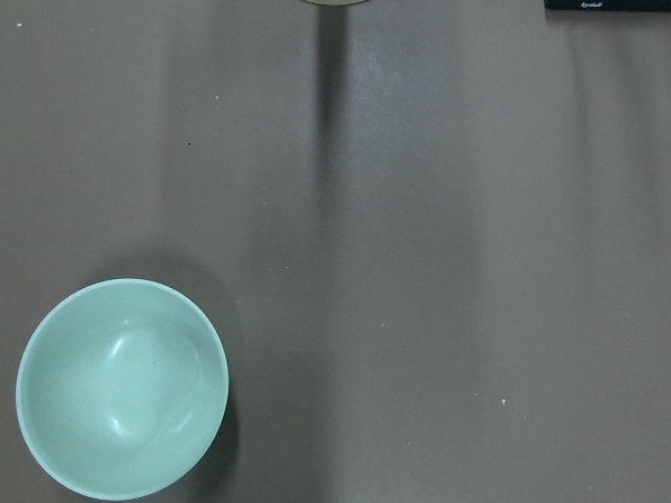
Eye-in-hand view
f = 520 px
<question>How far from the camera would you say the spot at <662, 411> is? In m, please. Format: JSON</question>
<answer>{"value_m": 0.366}</answer>
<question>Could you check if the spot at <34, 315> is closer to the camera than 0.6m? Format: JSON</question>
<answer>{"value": true}</answer>
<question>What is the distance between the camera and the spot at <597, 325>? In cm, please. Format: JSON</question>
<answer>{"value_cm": 37.8}</answer>
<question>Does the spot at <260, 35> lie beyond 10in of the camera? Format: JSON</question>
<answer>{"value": true}</answer>
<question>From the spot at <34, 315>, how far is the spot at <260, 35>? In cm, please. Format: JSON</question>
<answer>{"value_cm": 28.1}</answer>
